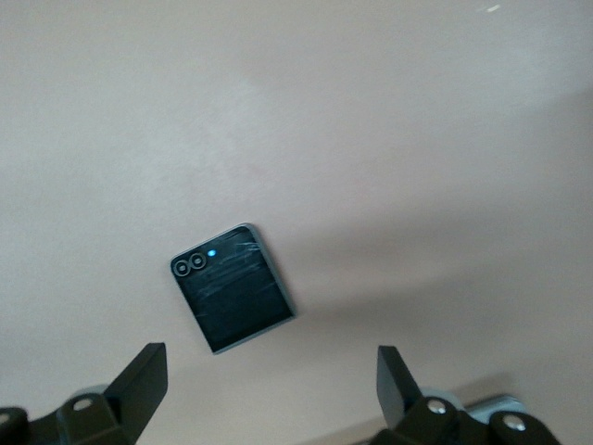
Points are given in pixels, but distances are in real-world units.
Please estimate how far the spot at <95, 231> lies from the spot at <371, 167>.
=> roughly 22.7 cm
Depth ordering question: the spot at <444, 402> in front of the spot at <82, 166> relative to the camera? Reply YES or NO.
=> YES
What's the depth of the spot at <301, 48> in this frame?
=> roughly 27.5 cm
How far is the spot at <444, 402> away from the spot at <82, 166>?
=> roughly 29.9 cm
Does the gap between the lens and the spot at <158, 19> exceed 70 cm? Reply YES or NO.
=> NO
